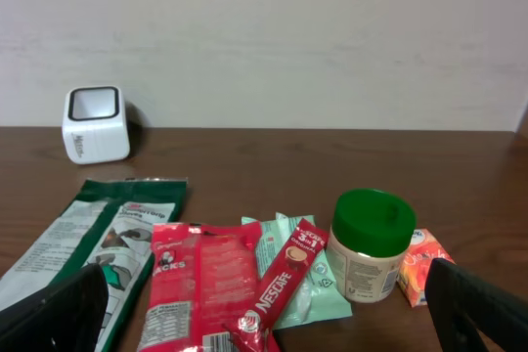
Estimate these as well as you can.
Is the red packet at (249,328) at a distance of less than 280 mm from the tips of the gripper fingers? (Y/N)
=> Y
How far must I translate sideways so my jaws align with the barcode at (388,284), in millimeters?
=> 109 mm right
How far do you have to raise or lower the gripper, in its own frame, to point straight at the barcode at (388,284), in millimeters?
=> 127 mm down
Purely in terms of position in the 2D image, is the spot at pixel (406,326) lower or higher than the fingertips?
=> lower
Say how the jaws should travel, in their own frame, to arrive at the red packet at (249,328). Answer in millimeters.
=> 9 mm left; 122 mm down; 88 mm forward
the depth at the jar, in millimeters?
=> around 250 mm
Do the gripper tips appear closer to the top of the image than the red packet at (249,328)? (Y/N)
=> Y
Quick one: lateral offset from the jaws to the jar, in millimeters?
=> 88 mm right
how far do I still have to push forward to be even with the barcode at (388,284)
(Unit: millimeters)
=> around 137 mm
